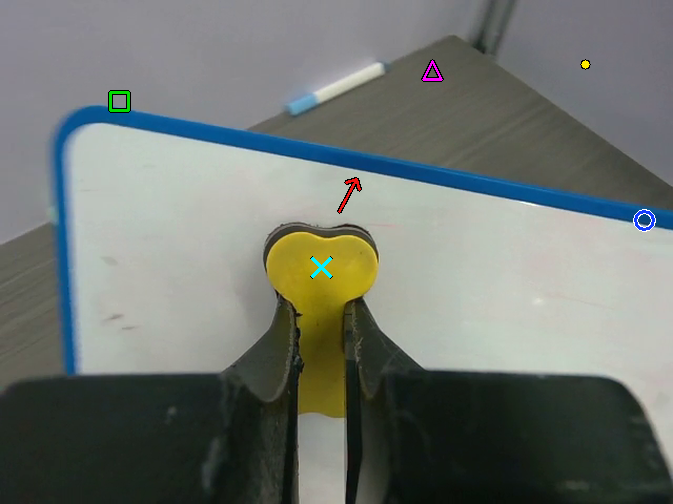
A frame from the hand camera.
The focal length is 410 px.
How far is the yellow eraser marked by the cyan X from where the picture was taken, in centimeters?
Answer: 12.9cm.
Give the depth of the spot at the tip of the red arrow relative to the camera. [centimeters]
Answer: 13.5cm.
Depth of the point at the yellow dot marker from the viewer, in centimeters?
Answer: 43.2cm.
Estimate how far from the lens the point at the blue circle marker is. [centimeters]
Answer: 13.0cm.
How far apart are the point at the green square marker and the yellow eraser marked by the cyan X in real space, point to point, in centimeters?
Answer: 26.9cm.
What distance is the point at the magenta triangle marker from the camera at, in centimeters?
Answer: 45.5cm.
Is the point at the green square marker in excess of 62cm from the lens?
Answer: No.
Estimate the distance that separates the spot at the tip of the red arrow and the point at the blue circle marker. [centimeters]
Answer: 9.3cm.
